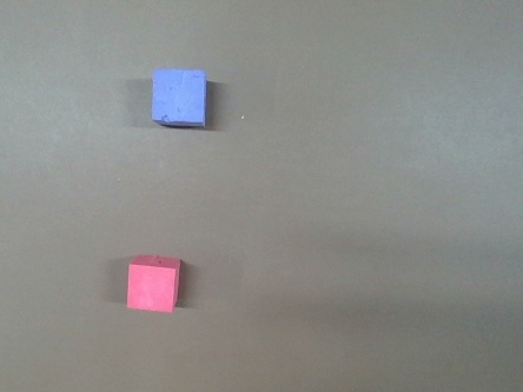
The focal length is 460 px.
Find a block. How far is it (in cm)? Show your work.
Pixel: (179, 90)
Opposite edges: (178, 125), (180, 70)
Span in pixels = √((180 − 178)² + (125 − 70)²) = 55 px
Real span ≈ 6.3 cm
Distance = focal length × real span / span in pixels = 460 × 6.3 / 55 = 52.7 cm
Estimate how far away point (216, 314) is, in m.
0.646
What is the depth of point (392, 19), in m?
0.564
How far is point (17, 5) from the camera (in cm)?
57.7
